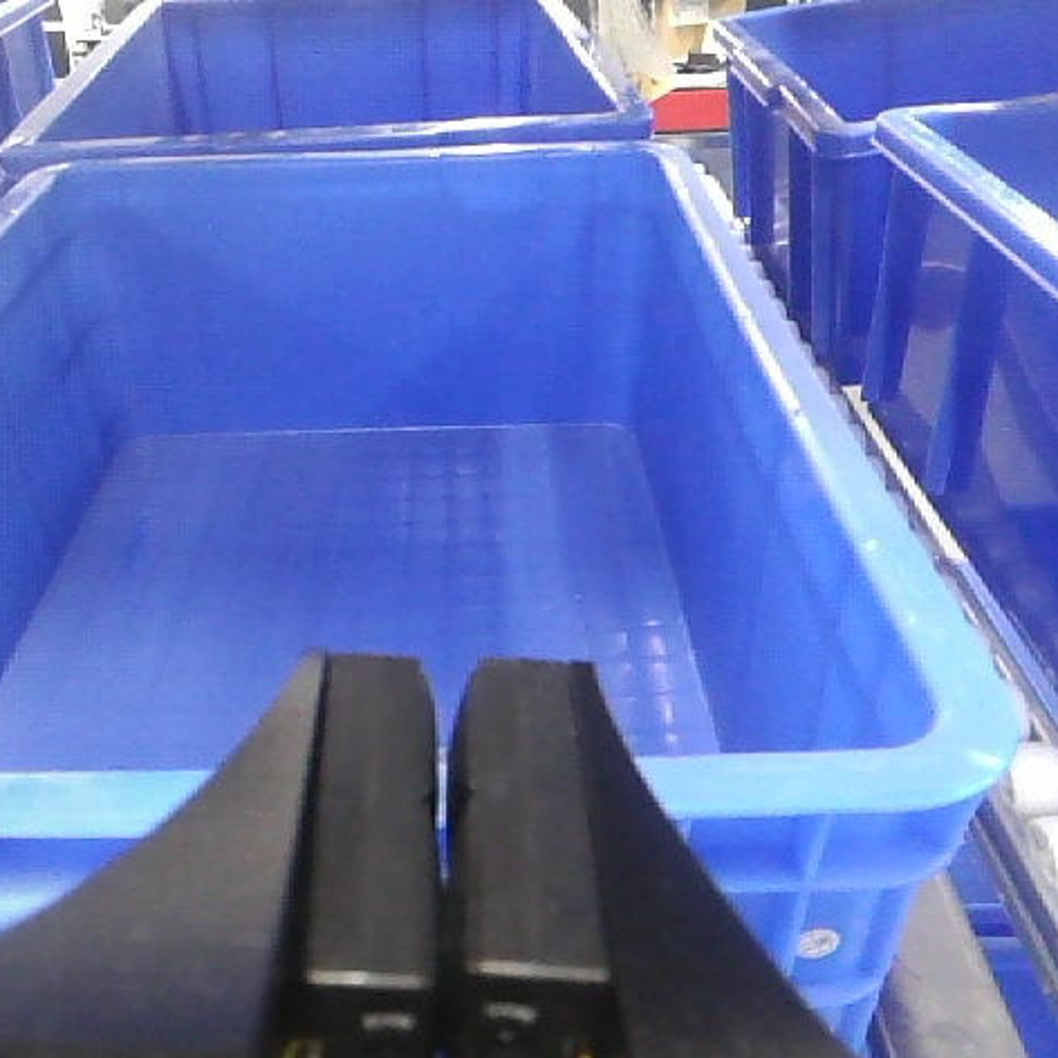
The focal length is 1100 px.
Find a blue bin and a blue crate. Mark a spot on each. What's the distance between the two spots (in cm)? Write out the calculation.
Blue bin: at (200, 77), depth ≈ 101.0 cm
Blue crate: at (449, 409), depth ≈ 61.6 cm
Offset in the image plane ≈ 39.2 cm
Depth offset = 101.0 - 61.6 = 39.4 cm
Total distance = √(offset in the image plane² + depth offset²) = √(39.2² + 39.4²) = 55.6 cm
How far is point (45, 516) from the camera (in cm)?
51.8
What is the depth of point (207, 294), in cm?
58.4
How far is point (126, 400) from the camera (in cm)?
60.6
